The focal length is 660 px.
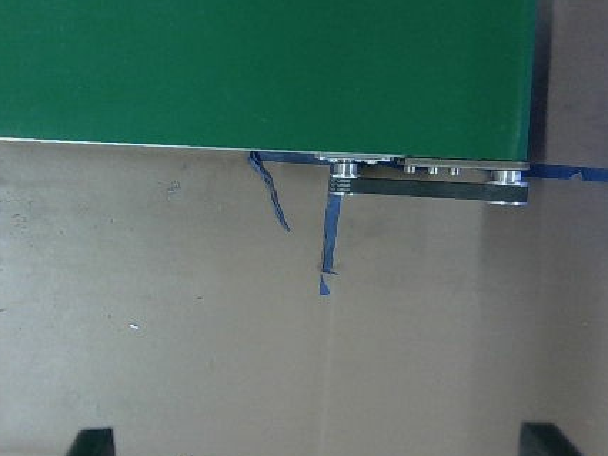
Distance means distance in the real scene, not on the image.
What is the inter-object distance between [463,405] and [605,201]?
18.5 centimetres

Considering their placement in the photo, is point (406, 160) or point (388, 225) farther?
point (388, 225)

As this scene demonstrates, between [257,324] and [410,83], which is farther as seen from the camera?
[257,324]

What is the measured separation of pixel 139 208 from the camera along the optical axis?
0.481 meters

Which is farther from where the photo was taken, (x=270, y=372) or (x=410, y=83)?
(x=270, y=372)

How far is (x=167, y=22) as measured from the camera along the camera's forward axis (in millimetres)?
401

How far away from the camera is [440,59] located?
16.31 inches

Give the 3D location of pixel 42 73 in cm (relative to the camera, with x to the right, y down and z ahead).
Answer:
(-16.2, -9.6, 39.9)

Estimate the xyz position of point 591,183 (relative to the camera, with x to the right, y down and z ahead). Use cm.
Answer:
(21.2, -3.3, 50.2)

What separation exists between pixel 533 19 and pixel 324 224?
195mm

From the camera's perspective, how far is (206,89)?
0.406 meters

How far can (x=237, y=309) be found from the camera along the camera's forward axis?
0.494m

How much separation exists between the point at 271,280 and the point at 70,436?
7.56 inches

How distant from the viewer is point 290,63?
408 millimetres

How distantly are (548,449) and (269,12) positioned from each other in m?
0.330

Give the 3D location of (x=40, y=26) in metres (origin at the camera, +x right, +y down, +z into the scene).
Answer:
(-0.162, -0.124, 0.396)

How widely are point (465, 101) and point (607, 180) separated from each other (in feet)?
0.510

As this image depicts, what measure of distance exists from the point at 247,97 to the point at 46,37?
0.130 m

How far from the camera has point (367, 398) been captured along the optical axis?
507 millimetres

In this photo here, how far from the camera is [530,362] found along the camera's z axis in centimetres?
51.3

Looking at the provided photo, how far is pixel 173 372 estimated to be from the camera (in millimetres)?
495
